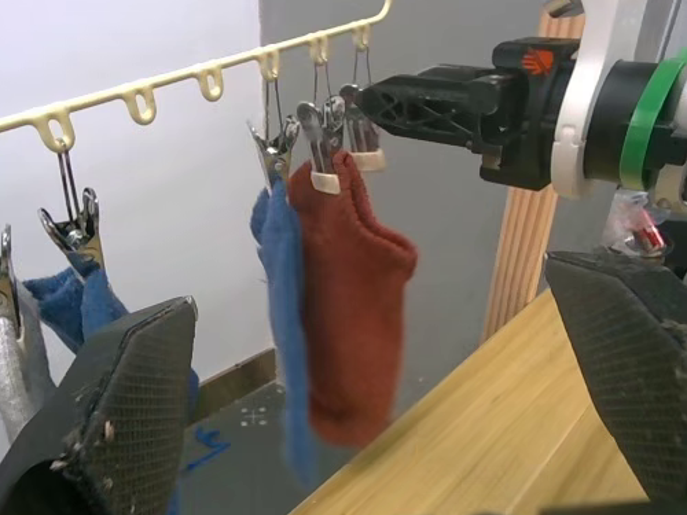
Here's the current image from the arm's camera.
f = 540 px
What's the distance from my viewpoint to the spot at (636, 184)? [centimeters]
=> 20.5 centimeters
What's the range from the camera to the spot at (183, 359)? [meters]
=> 0.099 meters
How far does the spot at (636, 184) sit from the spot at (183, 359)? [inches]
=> 7.2 inches
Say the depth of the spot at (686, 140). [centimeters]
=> 19.0 centimeters
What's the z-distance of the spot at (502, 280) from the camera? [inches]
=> 23.1 inches
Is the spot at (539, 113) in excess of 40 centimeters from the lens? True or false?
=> false
